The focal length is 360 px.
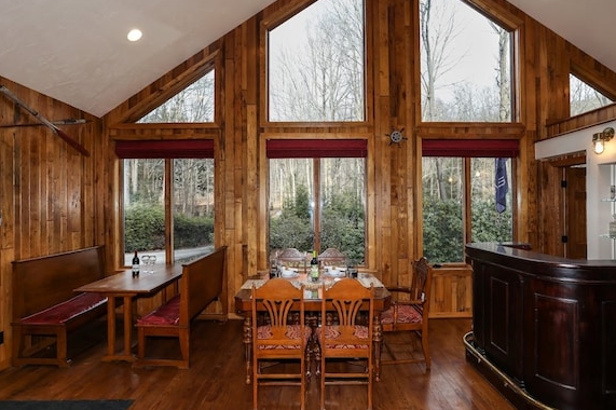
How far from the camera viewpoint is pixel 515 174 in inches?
200

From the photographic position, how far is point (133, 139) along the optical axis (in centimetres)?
509

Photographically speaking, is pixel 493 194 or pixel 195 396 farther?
pixel 493 194

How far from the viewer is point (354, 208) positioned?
16.7ft

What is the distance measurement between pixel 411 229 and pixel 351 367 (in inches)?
85.7

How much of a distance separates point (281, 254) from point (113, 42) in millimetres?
3007

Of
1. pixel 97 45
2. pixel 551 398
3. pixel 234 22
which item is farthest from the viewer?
pixel 234 22

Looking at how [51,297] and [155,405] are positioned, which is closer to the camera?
[155,405]

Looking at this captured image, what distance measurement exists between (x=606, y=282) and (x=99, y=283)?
4441mm

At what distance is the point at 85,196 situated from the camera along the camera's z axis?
4856 mm

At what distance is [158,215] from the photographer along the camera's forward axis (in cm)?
521

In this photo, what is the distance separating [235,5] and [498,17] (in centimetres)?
372

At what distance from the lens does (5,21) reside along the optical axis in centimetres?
308

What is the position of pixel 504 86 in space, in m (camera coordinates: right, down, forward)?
(2.88, -1.73, 5.19)

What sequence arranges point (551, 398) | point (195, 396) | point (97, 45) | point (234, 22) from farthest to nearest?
1. point (234, 22)
2. point (97, 45)
3. point (195, 396)
4. point (551, 398)

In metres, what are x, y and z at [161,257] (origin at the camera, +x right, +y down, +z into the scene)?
(-2.11, 0.75, 5.21)

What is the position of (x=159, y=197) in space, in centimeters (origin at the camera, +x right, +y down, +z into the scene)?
(-214, -10, 521)

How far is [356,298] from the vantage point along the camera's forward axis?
2.73 metres

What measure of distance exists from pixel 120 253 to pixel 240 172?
2.08 metres

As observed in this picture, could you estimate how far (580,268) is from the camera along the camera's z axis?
2.33 metres

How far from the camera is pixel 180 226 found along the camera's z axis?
5.21 m

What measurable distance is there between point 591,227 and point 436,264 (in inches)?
73.6

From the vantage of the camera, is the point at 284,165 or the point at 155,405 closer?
the point at 155,405
